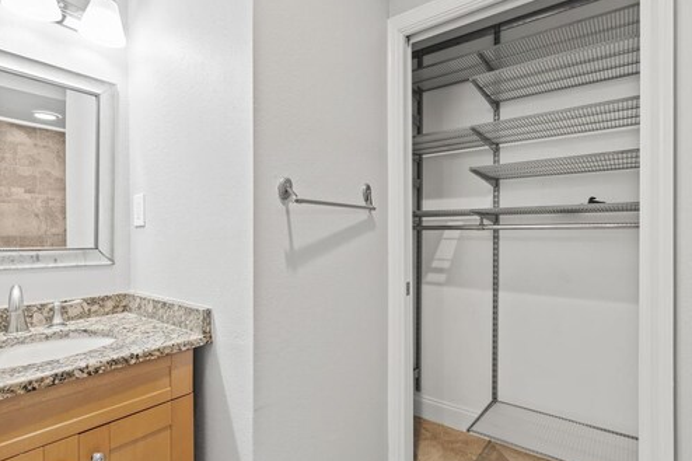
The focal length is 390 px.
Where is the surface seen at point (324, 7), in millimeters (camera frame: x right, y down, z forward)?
(-78, -773, 1375)

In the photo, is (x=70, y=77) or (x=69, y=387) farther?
(x=70, y=77)

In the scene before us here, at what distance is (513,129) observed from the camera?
1.93m

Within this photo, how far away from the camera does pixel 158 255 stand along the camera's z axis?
1.44m

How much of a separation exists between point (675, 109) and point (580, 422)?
1.54 m

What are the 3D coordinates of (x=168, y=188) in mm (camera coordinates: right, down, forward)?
(-639, -150, 1391)

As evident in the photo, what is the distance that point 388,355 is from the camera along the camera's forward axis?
170cm

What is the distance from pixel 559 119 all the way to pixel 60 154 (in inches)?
80.1

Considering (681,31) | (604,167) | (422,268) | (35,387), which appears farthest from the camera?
(422,268)

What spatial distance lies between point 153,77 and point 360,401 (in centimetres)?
147

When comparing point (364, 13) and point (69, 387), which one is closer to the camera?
point (69, 387)

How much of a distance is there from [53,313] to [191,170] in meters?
0.70

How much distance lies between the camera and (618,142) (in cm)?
186

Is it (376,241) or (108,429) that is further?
(376,241)

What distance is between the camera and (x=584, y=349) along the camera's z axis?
6.36 ft

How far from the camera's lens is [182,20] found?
1.34 metres

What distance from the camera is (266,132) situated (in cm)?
116

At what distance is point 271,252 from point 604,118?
161cm

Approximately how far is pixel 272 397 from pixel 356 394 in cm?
45

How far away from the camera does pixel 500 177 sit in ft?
6.83

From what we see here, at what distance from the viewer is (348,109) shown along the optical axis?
4.85 ft

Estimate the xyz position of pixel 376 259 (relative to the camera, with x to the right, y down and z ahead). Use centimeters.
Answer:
(12, 12, 163)

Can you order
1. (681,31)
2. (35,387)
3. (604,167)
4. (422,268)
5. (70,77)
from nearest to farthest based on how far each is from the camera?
1. (35,387)
2. (681,31)
3. (70,77)
4. (604,167)
5. (422,268)
